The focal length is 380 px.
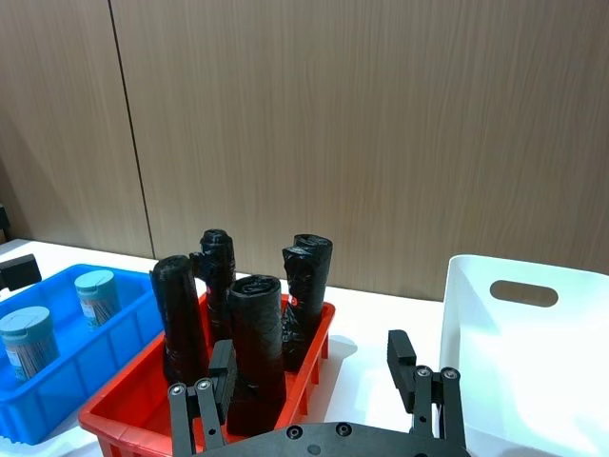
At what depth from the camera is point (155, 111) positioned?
2.120 ft

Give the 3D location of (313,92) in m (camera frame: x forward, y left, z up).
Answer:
(0.554, -0.016, 0.202)

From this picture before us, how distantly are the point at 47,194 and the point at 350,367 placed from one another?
72.7 centimetres

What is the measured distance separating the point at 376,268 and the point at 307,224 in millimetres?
137

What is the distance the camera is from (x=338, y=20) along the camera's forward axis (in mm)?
509

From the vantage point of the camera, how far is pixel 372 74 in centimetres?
52.1

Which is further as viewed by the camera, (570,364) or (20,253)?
(20,253)

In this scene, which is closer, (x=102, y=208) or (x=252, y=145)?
(x=252, y=145)

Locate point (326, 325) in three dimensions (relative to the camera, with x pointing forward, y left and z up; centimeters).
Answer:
(43.9, -2.8, -11.3)

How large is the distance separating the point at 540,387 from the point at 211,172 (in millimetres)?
567

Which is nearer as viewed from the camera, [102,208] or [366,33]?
[366,33]

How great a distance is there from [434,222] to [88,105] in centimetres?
64.1

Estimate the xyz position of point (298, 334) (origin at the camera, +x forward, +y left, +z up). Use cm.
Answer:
(44.4, 0.5, -12.5)

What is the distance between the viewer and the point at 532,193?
20.18 inches

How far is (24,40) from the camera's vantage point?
67.0cm

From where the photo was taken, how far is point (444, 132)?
519 mm

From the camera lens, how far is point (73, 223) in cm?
79.8

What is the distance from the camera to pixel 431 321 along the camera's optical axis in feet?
1.84

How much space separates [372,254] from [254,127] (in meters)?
0.28

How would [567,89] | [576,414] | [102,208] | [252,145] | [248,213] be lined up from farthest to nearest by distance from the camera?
[102,208]
[248,213]
[252,145]
[567,89]
[576,414]

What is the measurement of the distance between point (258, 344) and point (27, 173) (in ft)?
2.42

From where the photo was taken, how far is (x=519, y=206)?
1.718 ft

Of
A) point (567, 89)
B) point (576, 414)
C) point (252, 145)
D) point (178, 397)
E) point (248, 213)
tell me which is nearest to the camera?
point (178, 397)
